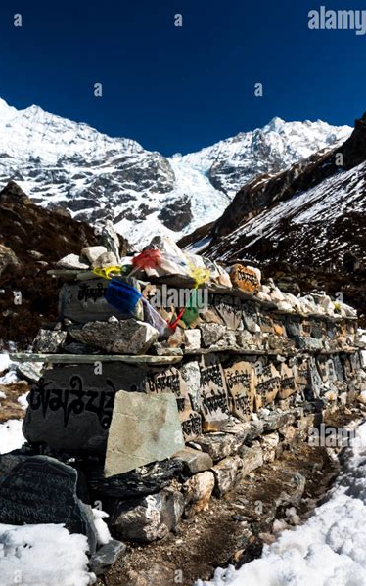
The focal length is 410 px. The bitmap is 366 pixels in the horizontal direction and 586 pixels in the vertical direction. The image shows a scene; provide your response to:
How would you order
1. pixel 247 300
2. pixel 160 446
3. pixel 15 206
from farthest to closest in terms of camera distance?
pixel 15 206 > pixel 247 300 > pixel 160 446

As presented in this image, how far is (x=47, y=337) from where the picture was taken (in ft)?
15.1

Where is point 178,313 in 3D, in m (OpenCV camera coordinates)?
(-0.06, 0.26, 5.12)

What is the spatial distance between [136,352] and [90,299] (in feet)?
2.92

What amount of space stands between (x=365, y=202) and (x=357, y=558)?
6937cm

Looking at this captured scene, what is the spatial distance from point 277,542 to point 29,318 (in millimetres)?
13490

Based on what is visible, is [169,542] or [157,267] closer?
[169,542]

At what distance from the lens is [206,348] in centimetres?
535

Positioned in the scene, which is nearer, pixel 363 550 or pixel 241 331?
pixel 363 550

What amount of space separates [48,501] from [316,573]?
8.00 feet

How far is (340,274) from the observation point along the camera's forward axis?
4807 cm

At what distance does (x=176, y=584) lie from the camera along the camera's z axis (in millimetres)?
3225

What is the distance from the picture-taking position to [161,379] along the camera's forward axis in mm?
4530

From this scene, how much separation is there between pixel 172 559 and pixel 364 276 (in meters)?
46.5

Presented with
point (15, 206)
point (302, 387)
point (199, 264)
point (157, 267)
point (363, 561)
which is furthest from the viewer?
point (15, 206)

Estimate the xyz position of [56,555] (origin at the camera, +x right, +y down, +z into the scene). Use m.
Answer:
(-1.06, 2.20, 3.25)

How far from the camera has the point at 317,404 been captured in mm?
8912

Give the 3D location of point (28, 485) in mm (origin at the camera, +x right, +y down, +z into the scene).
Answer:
(-1489, 1863, 3792)

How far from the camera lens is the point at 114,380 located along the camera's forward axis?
14.2 ft

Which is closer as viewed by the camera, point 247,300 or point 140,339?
point 140,339

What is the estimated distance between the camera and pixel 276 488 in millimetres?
5310

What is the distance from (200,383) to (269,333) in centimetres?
314

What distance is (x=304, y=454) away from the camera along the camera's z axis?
7.01 meters
